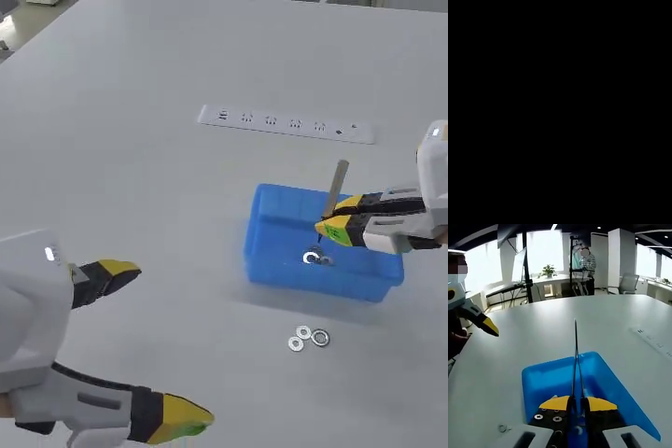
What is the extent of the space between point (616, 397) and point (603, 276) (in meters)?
4.633

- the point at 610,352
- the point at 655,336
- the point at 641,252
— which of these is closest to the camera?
the point at 610,352

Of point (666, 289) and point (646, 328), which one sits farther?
point (666, 289)

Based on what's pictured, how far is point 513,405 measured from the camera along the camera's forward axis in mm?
173

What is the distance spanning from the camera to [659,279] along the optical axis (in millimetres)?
3321

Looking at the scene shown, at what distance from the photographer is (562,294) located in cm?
279.7

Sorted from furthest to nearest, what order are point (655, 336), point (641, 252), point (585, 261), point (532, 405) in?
1. point (641, 252)
2. point (585, 261)
3. point (655, 336)
4. point (532, 405)

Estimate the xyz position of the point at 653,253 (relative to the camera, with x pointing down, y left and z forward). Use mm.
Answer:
(-3619, -3694, 3134)

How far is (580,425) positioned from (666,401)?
0.507ft

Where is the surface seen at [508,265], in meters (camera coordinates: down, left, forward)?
(-2.414, 1.879, 3.495)

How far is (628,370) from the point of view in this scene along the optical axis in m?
0.208

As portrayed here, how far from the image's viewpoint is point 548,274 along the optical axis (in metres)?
2.818

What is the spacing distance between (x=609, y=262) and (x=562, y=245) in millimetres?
1734

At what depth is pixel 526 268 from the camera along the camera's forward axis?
78.2 cm

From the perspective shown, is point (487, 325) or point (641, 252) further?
point (641, 252)

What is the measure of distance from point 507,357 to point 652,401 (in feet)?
1.052

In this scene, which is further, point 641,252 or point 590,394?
point 641,252

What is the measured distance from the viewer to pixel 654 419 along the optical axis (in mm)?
110

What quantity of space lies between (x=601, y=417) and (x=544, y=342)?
272mm

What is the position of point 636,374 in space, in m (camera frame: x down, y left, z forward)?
(0.075, -0.146, 0.195)

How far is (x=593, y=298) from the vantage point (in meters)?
0.675

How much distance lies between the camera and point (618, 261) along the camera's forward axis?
3125mm

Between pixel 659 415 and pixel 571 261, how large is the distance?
1.941 metres
